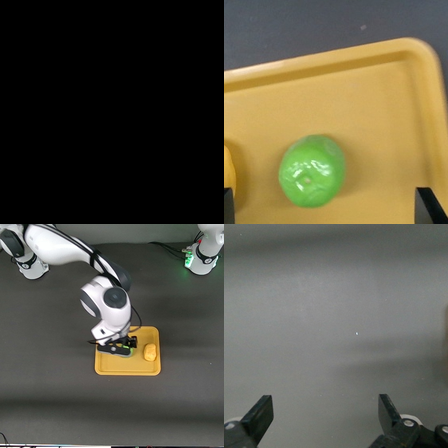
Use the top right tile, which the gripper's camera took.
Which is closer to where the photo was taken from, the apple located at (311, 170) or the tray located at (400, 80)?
I'd say the apple.

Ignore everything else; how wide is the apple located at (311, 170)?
That'd be about 68 mm.

